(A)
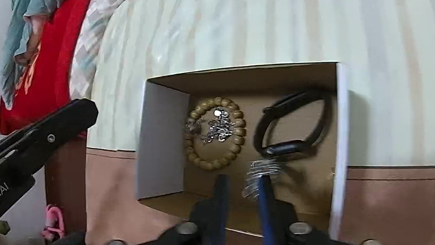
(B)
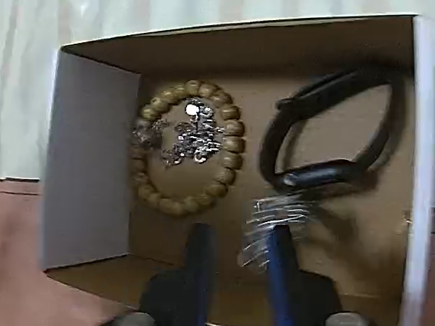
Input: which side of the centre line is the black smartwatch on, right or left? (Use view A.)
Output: right
